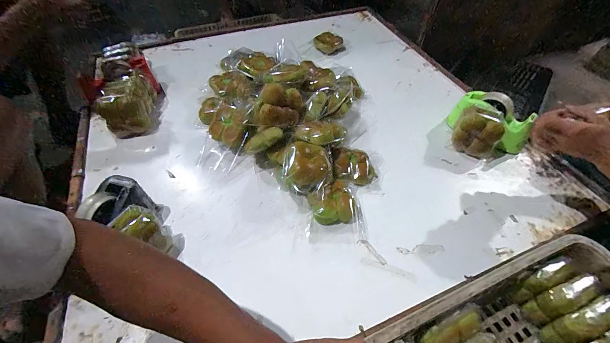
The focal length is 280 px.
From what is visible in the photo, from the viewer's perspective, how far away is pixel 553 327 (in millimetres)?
451

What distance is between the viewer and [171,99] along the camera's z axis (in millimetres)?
899

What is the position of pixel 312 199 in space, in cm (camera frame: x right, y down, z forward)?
(1.8, 6.2, 61.4)

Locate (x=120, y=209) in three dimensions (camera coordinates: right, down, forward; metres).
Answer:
(-0.347, 0.071, 0.518)

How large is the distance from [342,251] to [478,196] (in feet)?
1.23

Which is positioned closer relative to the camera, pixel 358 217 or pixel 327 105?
pixel 358 217

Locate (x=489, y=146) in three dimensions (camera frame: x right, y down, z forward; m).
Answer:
(0.489, -0.065, 0.732)

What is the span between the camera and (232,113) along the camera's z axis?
718 mm

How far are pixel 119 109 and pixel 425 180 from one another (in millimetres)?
848

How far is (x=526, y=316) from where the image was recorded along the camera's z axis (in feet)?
1.63

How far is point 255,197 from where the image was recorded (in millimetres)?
642

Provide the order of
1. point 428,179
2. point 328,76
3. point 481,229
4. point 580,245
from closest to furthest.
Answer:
point 580,245, point 481,229, point 428,179, point 328,76

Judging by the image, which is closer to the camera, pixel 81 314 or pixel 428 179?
pixel 81 314

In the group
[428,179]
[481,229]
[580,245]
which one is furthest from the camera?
[428,179]

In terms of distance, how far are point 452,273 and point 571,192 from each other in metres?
0.43

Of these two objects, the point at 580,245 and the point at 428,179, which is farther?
the point at 428,179

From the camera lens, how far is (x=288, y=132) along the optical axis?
668 mm

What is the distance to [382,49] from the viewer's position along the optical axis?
106.9cm

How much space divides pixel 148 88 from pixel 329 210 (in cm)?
64.1

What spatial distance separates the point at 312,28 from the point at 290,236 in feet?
2.87

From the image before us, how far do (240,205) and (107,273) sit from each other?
1.187 feet

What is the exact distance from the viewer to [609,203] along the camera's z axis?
67.0 centimetres

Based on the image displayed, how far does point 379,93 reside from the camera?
3.009 ft
